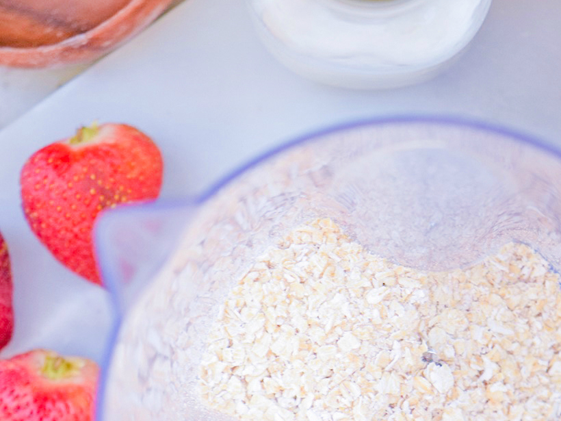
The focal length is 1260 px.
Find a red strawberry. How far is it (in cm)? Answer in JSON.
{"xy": [87, 187], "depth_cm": 34.2}
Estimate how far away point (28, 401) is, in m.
0.344
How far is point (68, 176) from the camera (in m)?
0.341
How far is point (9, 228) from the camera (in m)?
0.357
